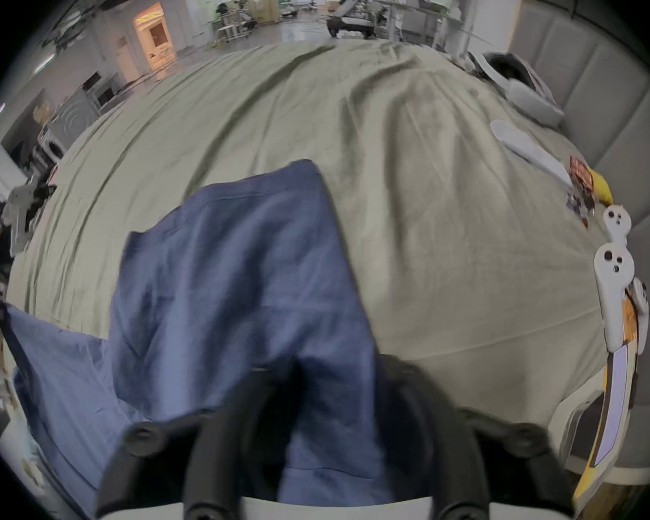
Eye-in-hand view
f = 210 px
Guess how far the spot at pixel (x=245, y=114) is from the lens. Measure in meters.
0.198
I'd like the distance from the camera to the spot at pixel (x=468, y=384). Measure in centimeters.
9.3
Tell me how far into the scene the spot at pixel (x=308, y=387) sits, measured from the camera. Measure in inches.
4.2
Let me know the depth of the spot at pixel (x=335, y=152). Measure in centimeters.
16.2
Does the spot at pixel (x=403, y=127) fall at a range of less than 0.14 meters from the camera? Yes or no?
No.
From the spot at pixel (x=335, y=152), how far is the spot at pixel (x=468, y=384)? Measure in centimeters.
19.2
